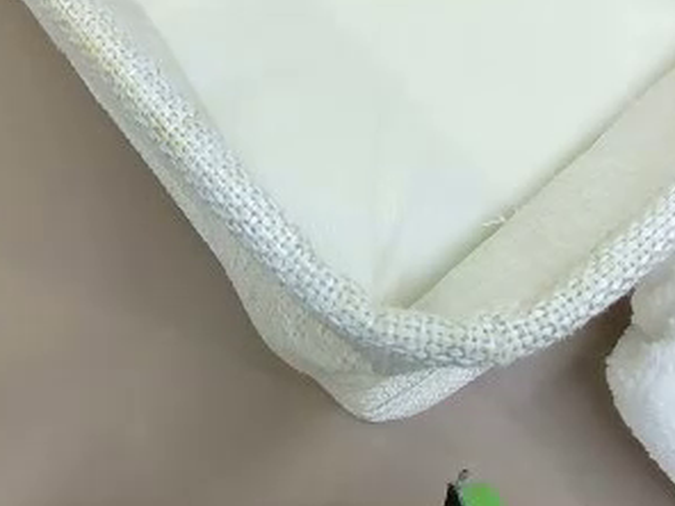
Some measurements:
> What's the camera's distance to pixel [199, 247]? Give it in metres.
0.250 m
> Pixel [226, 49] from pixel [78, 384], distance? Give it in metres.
0.114 m
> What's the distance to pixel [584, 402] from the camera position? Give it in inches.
9.7 in
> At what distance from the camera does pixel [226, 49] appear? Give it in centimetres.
25.4 cm
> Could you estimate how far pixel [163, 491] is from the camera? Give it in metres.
0.238 m
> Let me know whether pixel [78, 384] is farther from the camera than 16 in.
no
